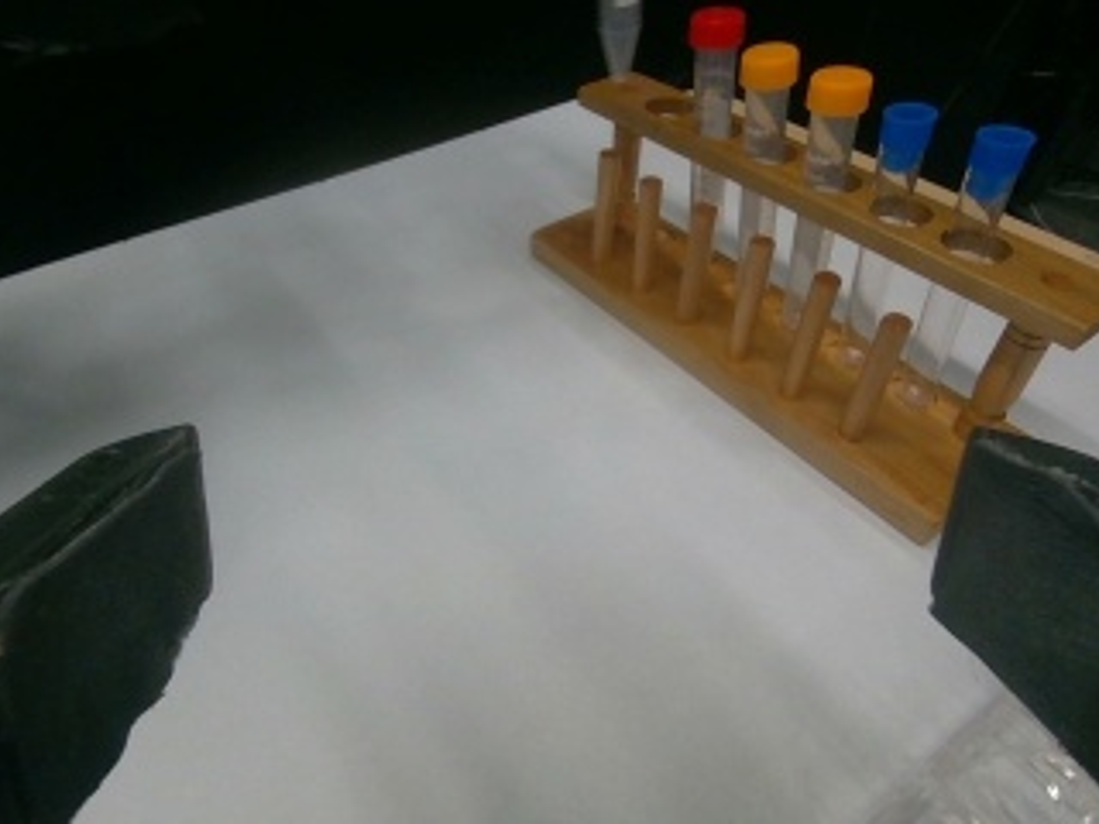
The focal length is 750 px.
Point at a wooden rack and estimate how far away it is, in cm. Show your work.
Pixel: (698, 300)
Edges: (581, 88), (1009, 404)
Apparent size = sqrt((1009 - 581)^2 + (404 - 88)^2) = 532 px
Real size: about 23.2 cm
Depth = focal length * real size / apparent size = 750 * 23.2 / 532 = 32.7 cm
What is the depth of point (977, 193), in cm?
24.7
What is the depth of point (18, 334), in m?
0.375
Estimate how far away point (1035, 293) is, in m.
0.237
